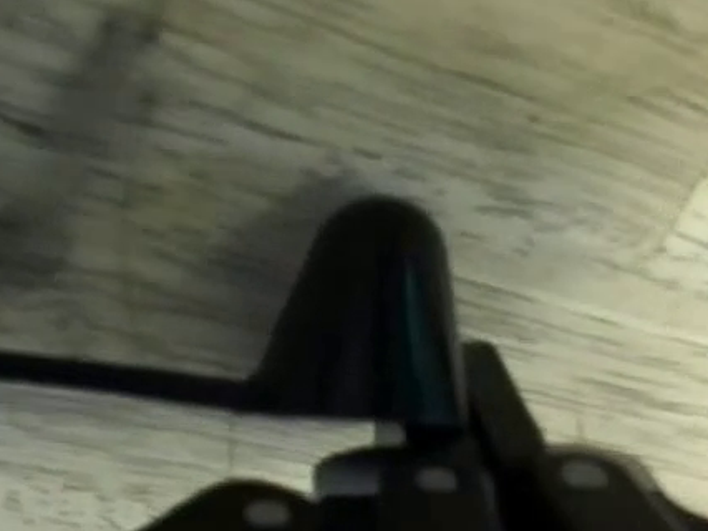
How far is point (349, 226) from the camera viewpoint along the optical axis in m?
0.16

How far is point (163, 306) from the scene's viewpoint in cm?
16.2

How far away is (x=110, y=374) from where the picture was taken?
0.16 m

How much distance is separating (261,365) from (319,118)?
3.3 cm

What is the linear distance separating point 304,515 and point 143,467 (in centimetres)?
5.8

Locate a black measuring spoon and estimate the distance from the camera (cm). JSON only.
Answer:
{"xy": [372, 312], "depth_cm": 15.1}

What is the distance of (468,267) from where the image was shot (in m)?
0.17

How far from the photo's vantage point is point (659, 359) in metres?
0.18

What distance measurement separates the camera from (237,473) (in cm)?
17.7

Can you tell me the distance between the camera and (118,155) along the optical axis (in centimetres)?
15.0

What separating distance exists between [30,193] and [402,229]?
0.05 metres

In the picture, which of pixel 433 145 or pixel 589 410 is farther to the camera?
pixel 589 410

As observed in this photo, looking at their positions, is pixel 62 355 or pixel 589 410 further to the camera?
pixel 589 410

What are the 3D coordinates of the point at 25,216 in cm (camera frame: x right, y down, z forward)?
(-4.2, -0.6, 15.1)

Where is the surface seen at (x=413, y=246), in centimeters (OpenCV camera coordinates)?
(0.7, -0.2, 15.5)

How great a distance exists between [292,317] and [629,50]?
5.4cm

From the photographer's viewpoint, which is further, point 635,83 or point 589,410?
point 589,410

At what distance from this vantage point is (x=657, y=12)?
0.16 metres
